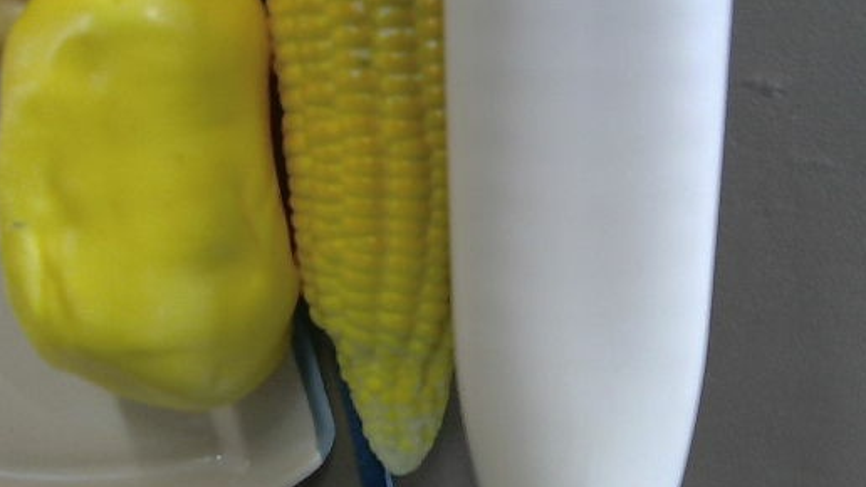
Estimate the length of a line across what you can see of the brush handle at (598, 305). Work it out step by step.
Actual span ≈ 3.4 cm
Opposite edges: (453, 305), (709, 305)
Span in the image = 709 - 453 = 256 px
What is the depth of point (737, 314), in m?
0.179
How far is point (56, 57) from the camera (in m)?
0.137
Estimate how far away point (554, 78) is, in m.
0.091
